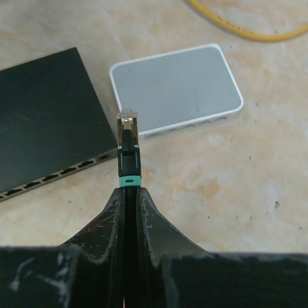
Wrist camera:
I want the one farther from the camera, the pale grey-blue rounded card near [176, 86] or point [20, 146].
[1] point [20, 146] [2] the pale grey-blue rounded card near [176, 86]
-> 2
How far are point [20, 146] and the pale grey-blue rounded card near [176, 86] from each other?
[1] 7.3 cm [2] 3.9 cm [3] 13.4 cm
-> 3
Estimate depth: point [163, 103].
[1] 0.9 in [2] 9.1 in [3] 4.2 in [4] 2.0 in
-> 2
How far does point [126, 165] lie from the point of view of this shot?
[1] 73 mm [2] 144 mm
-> 2
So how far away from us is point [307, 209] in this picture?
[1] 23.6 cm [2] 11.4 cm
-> 1
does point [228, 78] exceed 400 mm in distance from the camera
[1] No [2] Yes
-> 1
